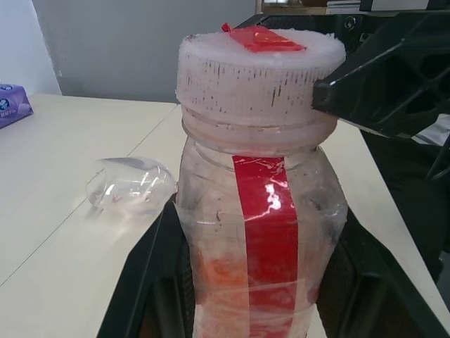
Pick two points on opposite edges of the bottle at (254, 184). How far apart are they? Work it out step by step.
Physical size ≈ 3.9 cm
Endpoints: (178, 184), (338, 184)
Apparent size = 338 - 178 = 160 px
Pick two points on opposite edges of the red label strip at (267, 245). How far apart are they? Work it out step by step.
Physical size ≈ 1.1 cm
Endpoints: (246, 248), (297, 243)
Apparent size = sqrt((297 - 246)^2 + (248 - 243)^2) = 51 px
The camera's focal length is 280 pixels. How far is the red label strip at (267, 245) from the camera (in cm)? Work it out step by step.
Distance from the camera = focal length * physical size / apparent size = 280 * 1.1 / 51 = 6.0 cm
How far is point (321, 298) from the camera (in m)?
0.071
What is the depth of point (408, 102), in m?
0.062
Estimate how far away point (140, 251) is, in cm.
6.3
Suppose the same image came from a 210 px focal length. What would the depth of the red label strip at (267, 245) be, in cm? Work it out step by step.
Distance from the camera = focal length * physical size / apparent size = 210 * 1.1 / 51 = 4.5 cm
